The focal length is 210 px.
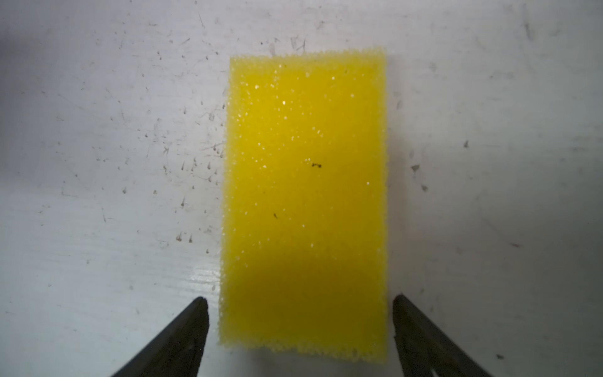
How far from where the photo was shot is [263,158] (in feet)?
0.30

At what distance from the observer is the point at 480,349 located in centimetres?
9.4

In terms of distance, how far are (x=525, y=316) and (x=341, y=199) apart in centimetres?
9.6

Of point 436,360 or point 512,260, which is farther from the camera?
point 512,260

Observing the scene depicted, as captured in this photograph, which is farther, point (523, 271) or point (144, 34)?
point (144, 34)

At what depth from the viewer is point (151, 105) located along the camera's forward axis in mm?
121

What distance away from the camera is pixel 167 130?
119 mm

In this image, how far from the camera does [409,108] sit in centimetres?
10.5

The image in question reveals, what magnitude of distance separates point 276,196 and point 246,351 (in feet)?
0.26

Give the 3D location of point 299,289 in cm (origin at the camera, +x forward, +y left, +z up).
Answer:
(8.5, 0.1, -3.9)

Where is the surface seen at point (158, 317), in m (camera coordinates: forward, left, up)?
(0.113, 0.076, -0.066)

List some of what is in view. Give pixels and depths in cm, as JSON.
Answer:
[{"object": "loose yellow sponge", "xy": [303, 195], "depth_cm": 8.8}]

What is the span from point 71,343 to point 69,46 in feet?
0.54

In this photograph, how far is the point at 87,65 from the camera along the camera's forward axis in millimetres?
129

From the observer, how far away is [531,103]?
0.10 m

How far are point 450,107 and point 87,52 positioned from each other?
0.686 feet

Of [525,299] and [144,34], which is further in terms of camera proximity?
[144,34]

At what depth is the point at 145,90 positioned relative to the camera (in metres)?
0.12
